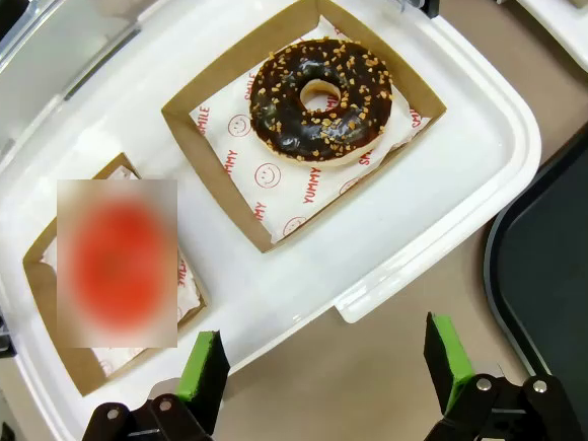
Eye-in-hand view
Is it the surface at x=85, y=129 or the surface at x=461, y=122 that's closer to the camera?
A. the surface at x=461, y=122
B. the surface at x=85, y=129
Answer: A.
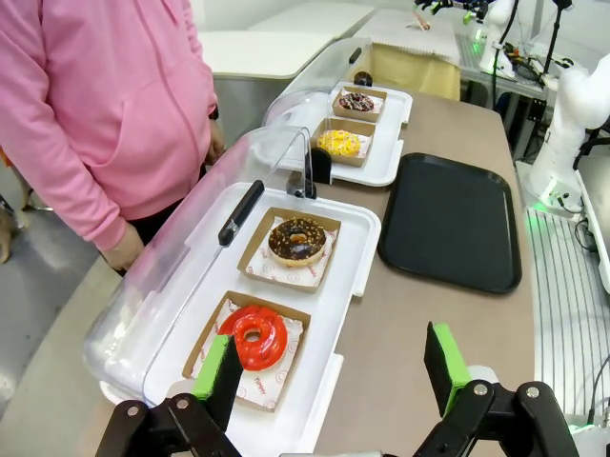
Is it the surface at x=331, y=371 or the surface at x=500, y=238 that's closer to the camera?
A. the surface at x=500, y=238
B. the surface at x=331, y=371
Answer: B.
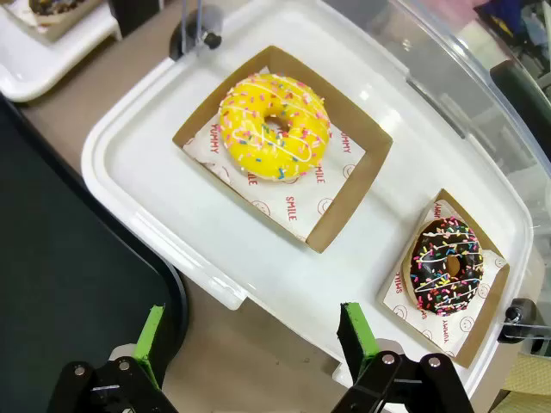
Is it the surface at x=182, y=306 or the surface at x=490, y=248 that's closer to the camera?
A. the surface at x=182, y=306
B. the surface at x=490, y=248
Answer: A.
